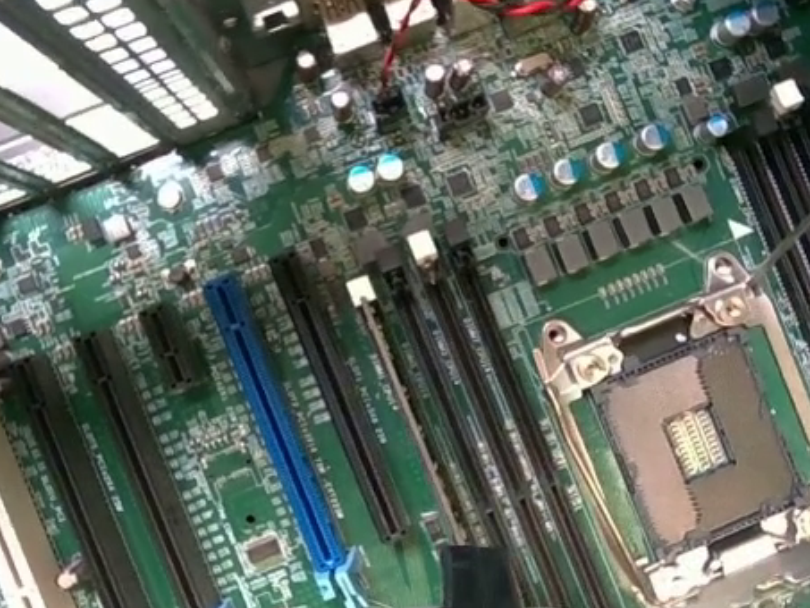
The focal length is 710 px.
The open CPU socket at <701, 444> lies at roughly 218 millimeters from the camera.
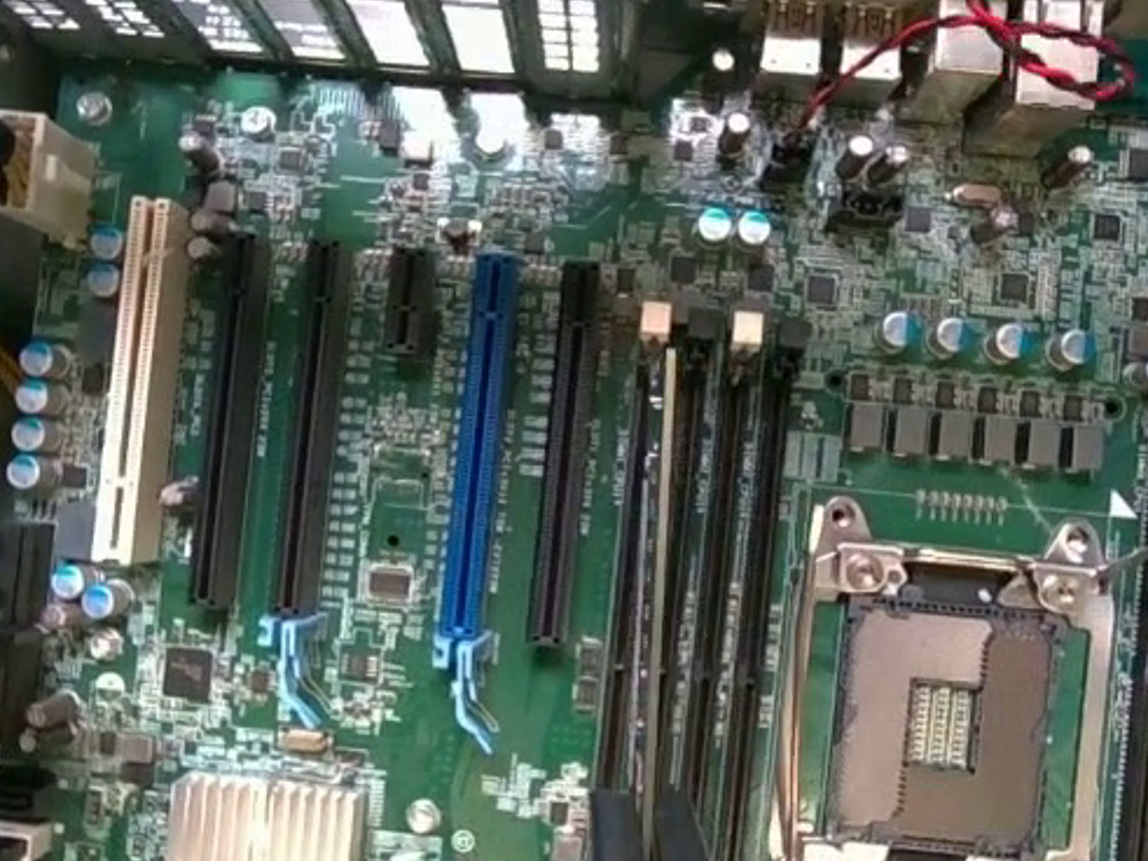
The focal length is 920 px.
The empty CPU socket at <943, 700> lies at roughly 219 millimeters from the camera.
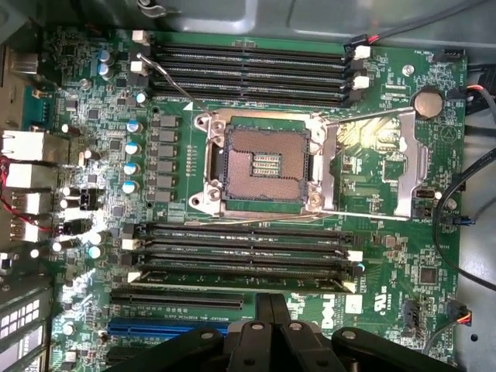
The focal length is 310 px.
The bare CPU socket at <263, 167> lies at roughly 216 millimeters from the camera.
